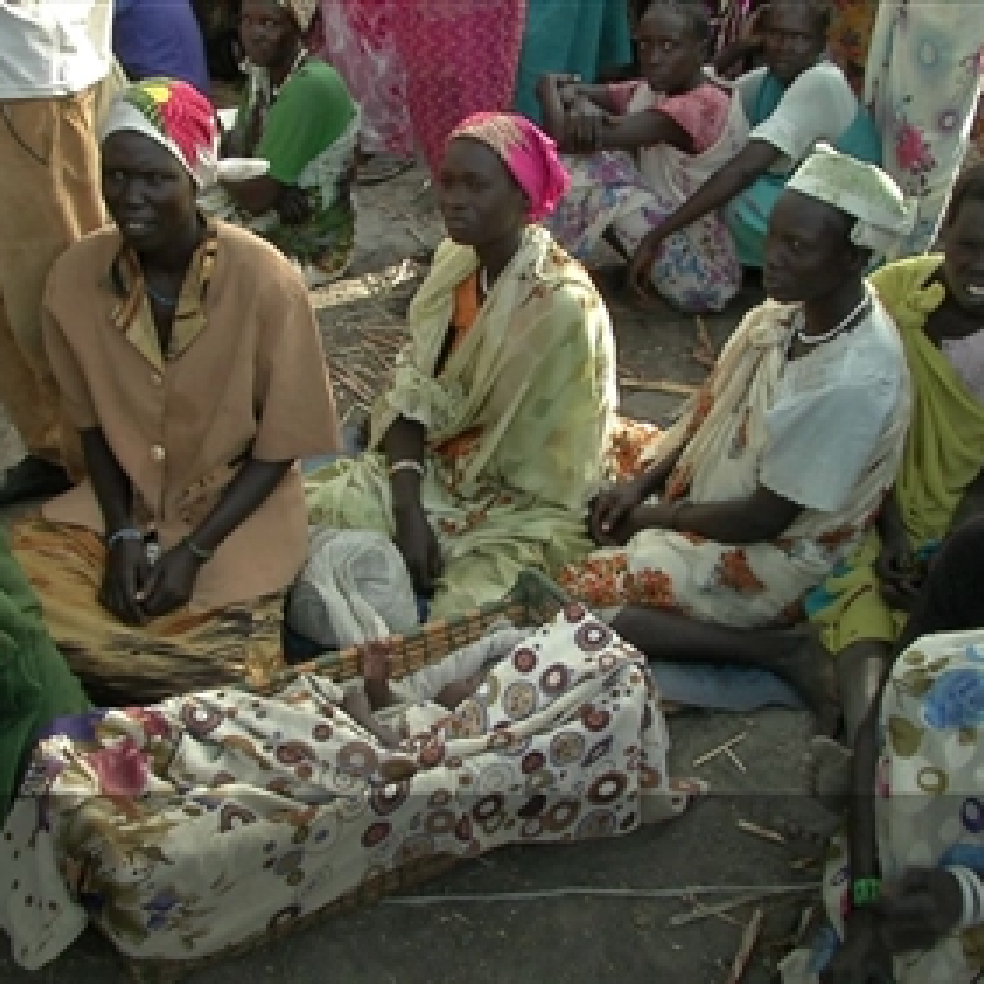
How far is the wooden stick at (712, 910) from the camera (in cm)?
285.9
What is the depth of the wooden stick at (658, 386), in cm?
503.1
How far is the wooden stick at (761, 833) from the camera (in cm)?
305.1
